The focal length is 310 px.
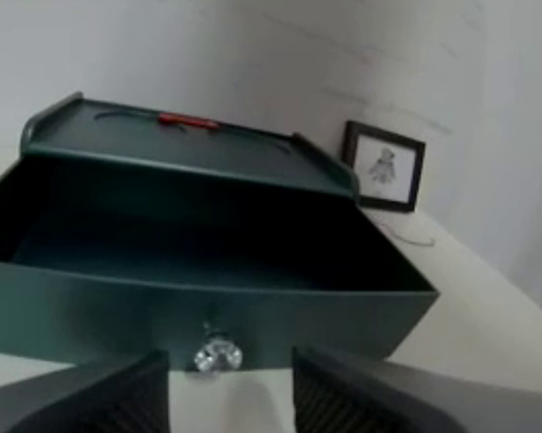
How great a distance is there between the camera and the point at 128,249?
20.4cm

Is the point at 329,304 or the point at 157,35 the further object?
the point at 157,35

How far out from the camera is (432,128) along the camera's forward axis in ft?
1.530

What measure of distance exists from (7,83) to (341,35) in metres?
0.387

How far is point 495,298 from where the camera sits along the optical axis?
31.6 cm

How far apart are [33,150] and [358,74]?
373 mm

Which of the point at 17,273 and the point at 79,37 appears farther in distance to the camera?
the point at 79,37

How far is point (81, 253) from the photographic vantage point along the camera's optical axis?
18.2 cm

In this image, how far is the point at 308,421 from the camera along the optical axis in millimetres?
86

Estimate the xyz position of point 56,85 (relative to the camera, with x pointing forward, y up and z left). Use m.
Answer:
(0.260, 0.139, 0.221)

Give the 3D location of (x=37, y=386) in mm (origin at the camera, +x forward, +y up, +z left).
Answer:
(51, -38, 49)

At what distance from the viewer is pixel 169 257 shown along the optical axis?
0.696ft

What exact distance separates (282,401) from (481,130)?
0.582 meters

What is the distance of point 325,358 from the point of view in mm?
87

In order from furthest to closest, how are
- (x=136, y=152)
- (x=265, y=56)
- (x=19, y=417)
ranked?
(x=265, y=56) > (x=136, y=152) > (x=19, y=417)

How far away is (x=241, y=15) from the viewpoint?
0.296 m

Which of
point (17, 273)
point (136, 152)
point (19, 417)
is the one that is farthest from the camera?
point (136, 152)

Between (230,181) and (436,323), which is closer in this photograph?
(230,181)

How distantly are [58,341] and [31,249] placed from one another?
0.085 meters

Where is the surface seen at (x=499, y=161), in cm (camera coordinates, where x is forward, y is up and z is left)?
(57.6, 10.9, -47.5)

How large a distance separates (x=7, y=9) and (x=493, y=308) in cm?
58.8

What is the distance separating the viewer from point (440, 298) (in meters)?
0.284

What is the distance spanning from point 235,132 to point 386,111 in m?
0.238
